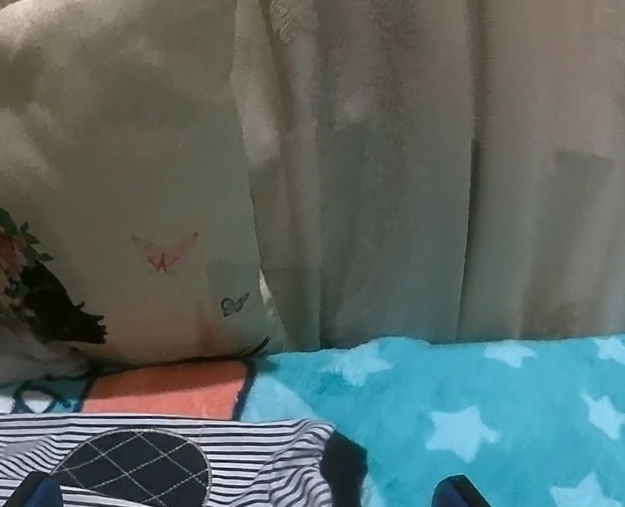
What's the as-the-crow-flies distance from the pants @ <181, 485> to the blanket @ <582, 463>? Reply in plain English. The segment joining the pants @ <181, 485> and the blanket @ <582, 463> has a length of 283 millimeters.
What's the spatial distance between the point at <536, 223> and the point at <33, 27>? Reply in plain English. The point at <536, 223> and the point at <33, 27> are 402 millimeters apart.
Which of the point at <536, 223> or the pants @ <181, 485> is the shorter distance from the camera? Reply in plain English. Of the point at <536, 223> and the pants @ <181, 485>, the one in front from the camera's view is the pants @ <181, 485>.
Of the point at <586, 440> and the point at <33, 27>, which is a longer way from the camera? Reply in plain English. Between the point at <586, 440> and the point at <33, 27>, the one lying at greater depth is the point at <586, 440>.
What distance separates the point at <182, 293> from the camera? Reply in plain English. The point at <182, 293> has a depth from the camera of 299 millimeters.
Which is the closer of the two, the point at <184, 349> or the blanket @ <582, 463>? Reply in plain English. Depth-wise, of the point at <184, 349> and the blanket @ <582, 463>, the nearer is the blanket @ <582, 463>.
